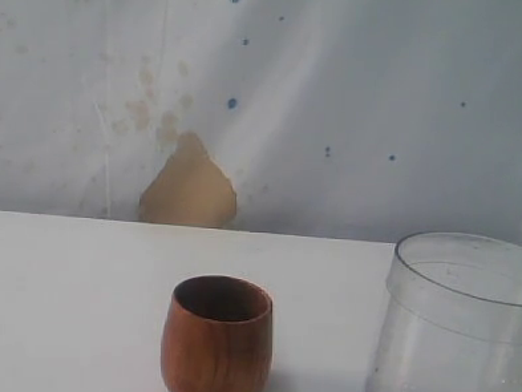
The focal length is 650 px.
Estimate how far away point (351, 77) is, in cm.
69.9
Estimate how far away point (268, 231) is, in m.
0.782
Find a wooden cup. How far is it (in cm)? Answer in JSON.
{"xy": [218, 330], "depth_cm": 39.6}
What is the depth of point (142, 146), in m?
0.741
